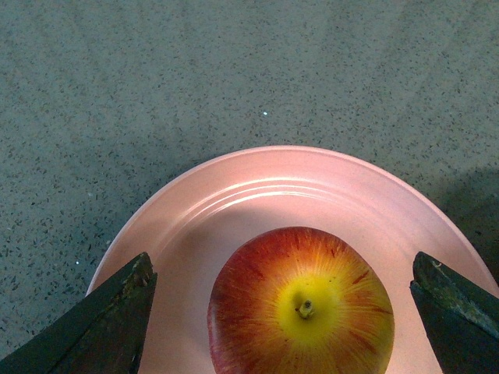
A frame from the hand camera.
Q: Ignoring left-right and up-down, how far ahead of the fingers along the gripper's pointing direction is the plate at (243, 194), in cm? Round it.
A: 9 centimeters
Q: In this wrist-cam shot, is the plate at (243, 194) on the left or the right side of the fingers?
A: left
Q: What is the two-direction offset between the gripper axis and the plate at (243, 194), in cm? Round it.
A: left by 1 centimeter, then down by 3 centimeters
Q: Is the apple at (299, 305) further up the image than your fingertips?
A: no
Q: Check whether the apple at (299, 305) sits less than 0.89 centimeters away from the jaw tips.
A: no
